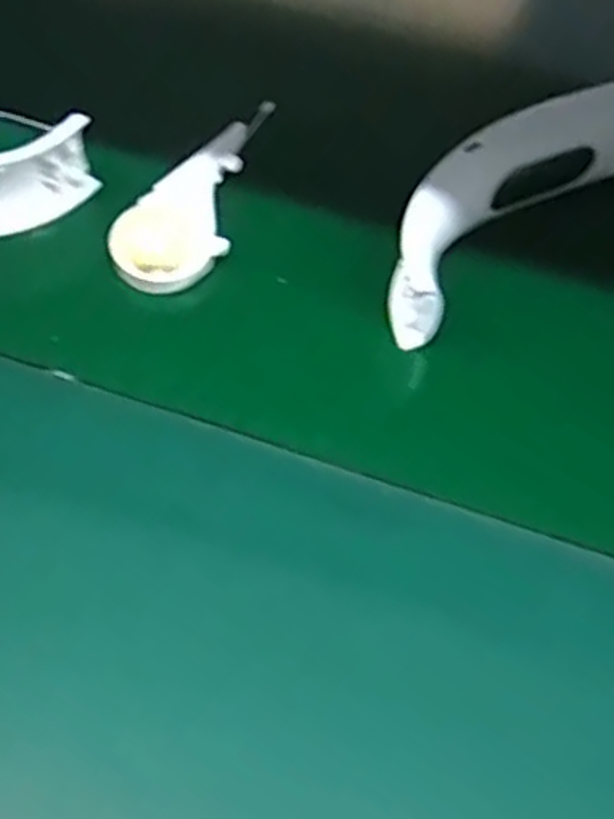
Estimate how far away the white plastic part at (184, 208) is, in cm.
43.7
